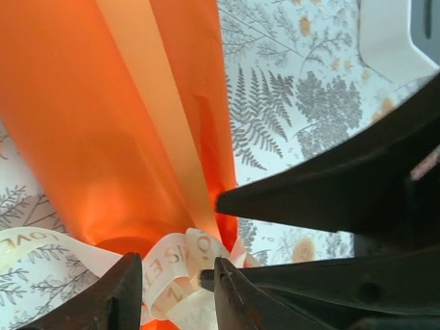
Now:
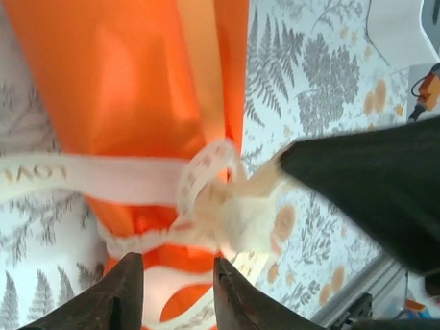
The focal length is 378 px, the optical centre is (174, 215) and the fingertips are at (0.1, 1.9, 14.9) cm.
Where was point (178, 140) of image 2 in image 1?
[166, 218]
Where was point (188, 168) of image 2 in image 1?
[179, 242]
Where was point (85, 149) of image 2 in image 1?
[86, 239]
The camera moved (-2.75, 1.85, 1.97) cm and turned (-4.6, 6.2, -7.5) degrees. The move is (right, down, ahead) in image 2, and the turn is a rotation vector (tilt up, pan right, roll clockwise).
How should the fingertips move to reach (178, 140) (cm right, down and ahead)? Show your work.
Same point in image 1: (166, 218)
Lens distortion: small
With the camera's turn undone = (166, 218) rotated by (4.6, -6.2, 7.5) degrees = (127, 184)
Shift in x = 127 - 178 = -51 px
Pixels from centre = 127 - 174 = -47 px
Depth = (focal length · move right - pixels from centre · move ahead) / shift = (378 · (-2.75) - (-47) · 1.97) / (-51) = (-1039.5 - (-92.59)) / (-51) = -946.91 / (-51) = 18.6 cm
Right of the camera = (x - centre x) · depth / focal length = (178 - 174) · 18.6 / 378 = 0.2 cm
Down from the camera = (y - centre y) · depth / focal length = (140 - 215) · 18.6 / 378 = -3.7 cm
Offset = (right, down, depth) - fingertips = (0.2, -3.7, 18.6) - (0.1, 1.9, 14.9) = (0.1, -5.6, 3.7) cm
If I closed now, would that point be between the fingertips? no
